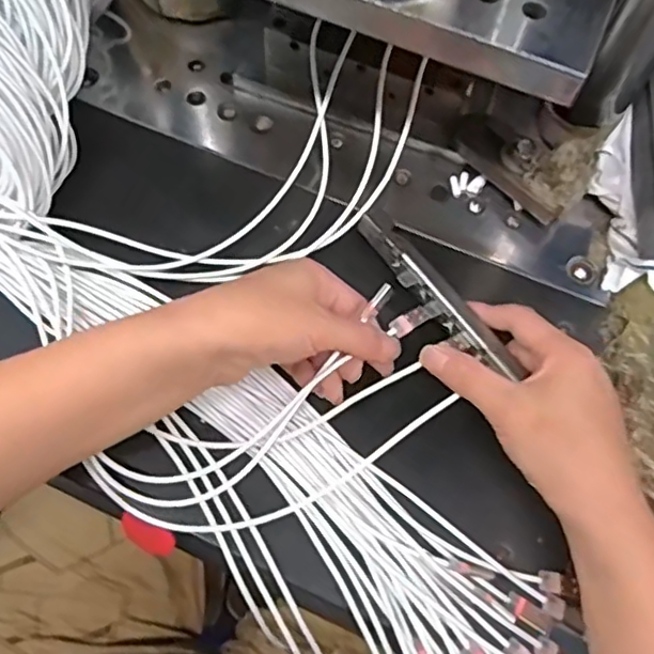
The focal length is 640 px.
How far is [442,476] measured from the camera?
42.7 cm

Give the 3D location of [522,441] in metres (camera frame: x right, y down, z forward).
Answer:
(0.109, 0.064, 0.358)

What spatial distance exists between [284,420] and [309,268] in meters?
0.095

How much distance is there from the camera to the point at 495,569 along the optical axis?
0.380 m

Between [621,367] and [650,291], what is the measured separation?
0.209 ft

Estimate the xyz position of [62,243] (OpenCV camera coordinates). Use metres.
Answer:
(-0.172, -0.055, 0.417)

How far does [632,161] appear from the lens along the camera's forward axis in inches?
18.32

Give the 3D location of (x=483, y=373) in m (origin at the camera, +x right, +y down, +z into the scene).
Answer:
(0.092, 0.027, 0.379)

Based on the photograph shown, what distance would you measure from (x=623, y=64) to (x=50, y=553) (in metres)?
0.555

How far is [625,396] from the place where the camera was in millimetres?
432

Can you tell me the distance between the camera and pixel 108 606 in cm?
52.3

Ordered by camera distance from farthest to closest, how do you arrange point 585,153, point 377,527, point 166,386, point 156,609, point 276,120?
point 156,609
point 276,120
point 585,153
point 377,527
point 166,386

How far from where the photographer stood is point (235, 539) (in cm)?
38.6

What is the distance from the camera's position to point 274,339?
1.166ft

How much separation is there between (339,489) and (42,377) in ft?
0.582

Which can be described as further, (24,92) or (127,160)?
(127,160)

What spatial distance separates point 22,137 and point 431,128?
11.24 inches

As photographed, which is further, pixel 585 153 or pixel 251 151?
pixel 251 151

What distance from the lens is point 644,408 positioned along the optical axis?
43.1 centimetres

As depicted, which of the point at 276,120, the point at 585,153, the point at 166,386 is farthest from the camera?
the point at 276,120

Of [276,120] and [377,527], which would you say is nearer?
[377,527]

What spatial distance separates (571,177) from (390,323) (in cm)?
15.9

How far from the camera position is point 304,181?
47.0 centimetres
